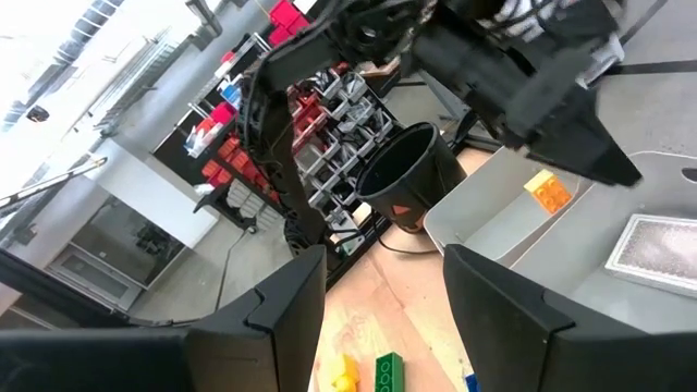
Input: Teleop question: on the wrist feed, do I drive up or down to aim at the green block at (388, 364)?
Output: Down.
Input: What side-to-side motion aligns the claw with the green block at (388, 364) in inches?
Output: Right by 1.5 inches.
Input: How far in front of the end effector tip, along its axis, is the green block at (388, 364) in inches?
Output: Roughly 10.2 inches.
